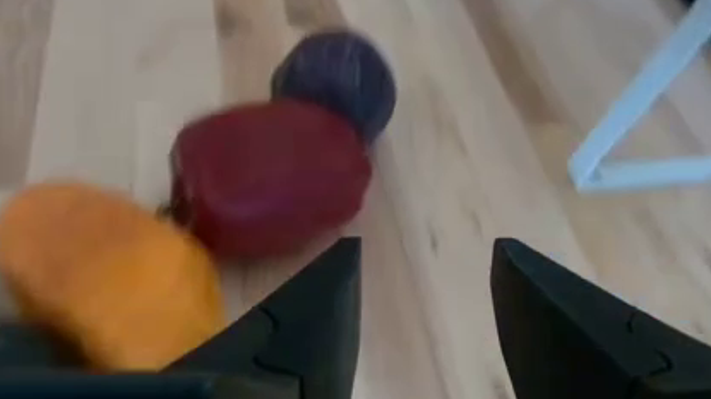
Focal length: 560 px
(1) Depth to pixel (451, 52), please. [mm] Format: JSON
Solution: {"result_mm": 361}
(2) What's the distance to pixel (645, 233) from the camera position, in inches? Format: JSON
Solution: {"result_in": 12.0}
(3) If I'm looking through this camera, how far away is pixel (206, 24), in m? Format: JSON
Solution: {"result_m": 0.327}
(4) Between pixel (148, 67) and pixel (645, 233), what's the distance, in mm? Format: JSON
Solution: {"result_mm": 287}
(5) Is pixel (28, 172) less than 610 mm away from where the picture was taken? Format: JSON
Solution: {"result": true}
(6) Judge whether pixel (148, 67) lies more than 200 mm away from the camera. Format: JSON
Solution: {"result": true}
